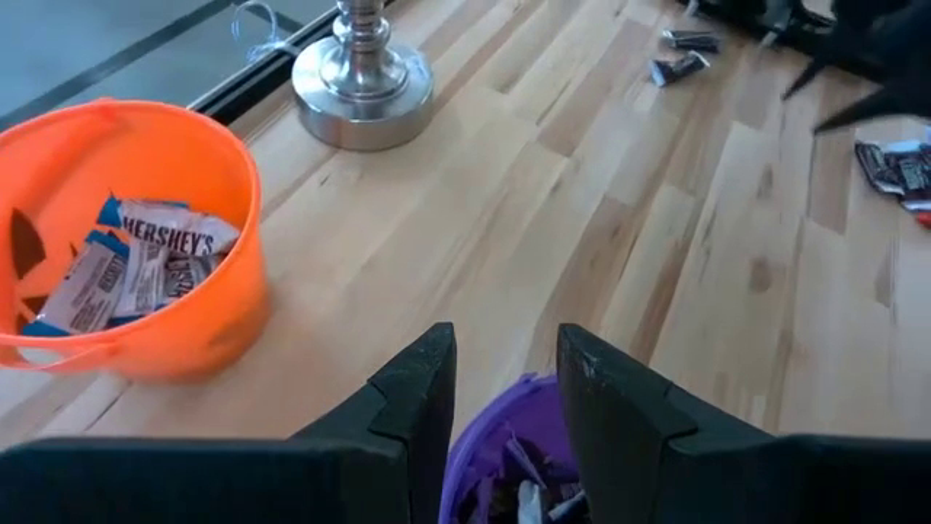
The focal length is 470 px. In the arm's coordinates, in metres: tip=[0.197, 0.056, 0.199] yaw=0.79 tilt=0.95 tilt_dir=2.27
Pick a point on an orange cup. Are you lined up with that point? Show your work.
Orange cup: pixel (131, 150)
Where the gripper would land if it went straight down: (461, 455)
Error right in the image ≈ -0.201 m
Error up in the image ≈ 0.169 m
Image right, in the arm's axes = (cos(yaw), sin(yaw)) = (cos(0.79), sin(0.79)) = (0.704, 0.710)
Image up, in the arm's axes = (-sin(yaw), cos(yaw)) = (-0.710, 0.704)
Move = error right × image right + error up × image up = -0.201 × (0.704, 0.710) + 0.169 × (-0.710, 0.704) = (-0.261, -0.024) m
Target = tip + move = (0.197, 0.056) + (-0.261, -0.024) = (-0.064, 0.032) m
Distance to move = √((-0.261)² + (-0.024)²) = 0.262 m
Lined up (within 0.02 m)? 0.262 ≥ 0.02, so no
